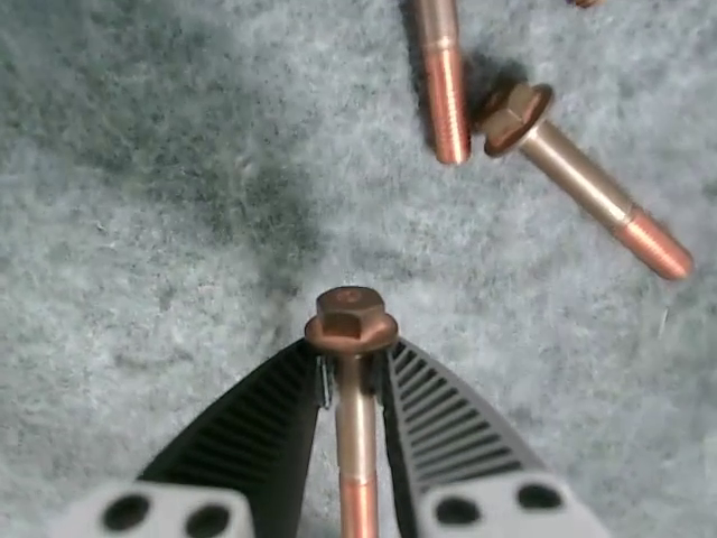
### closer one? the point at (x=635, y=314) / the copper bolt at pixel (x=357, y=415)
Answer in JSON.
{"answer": "copper bolt at pixel (x=357, y=415)"}

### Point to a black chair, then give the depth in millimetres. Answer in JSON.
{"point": null, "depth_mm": null}

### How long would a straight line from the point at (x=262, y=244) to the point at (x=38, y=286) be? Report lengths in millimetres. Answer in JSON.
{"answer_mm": 70}

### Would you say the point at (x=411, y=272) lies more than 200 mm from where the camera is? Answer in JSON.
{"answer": false}

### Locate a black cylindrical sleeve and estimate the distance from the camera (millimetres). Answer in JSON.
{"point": null, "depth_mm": null}

